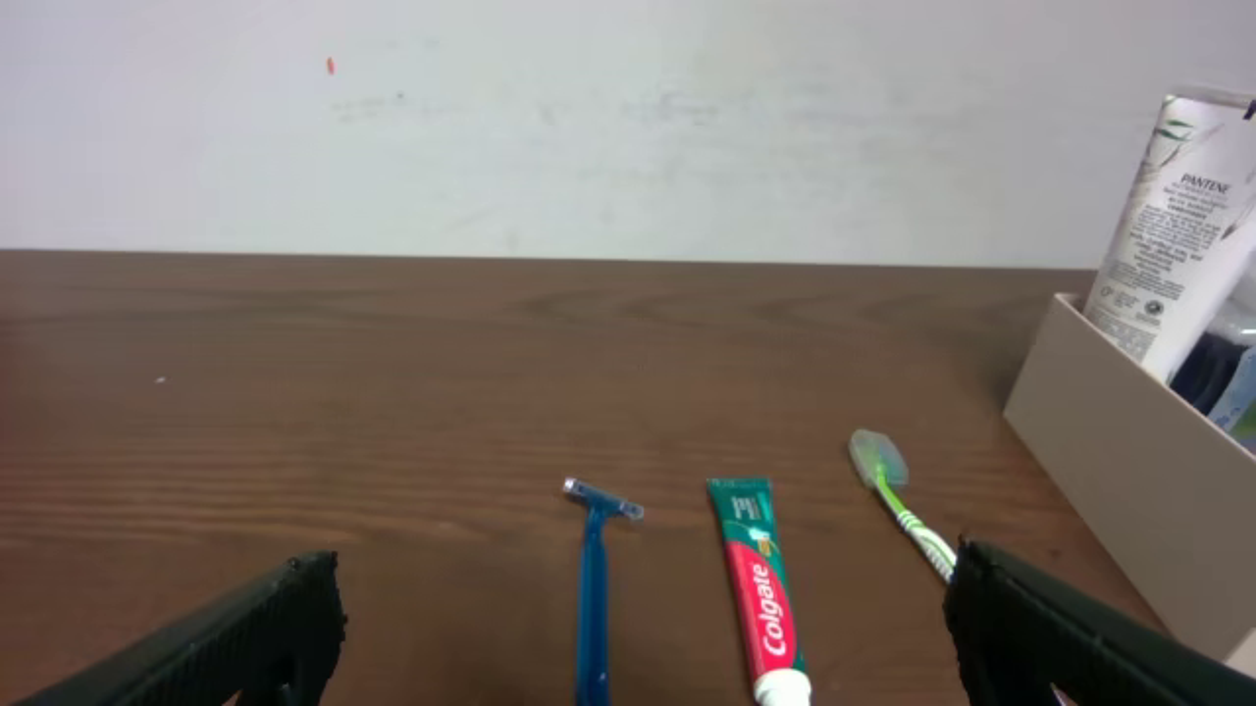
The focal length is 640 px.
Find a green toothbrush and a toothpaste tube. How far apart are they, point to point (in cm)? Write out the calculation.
Green toothbrush: pixel (878, 459), depth ≈ 36.7 cm
Toothpaste tube: pixel (742, 493), depth ≈ 34.1 cm
Difference across the image ≈ 8.4 cm
Depth difference = 36.7 − 34.1 = 2.6 cm
Straight-line distance = √(difference across the image² + depth difference²) = √(8.4² + 2.6²) = 8.8 cm
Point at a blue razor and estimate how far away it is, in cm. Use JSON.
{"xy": [603, 506], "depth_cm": 33.8}
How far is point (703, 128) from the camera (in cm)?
56.1
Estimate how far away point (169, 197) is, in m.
0.570
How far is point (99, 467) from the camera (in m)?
0.347
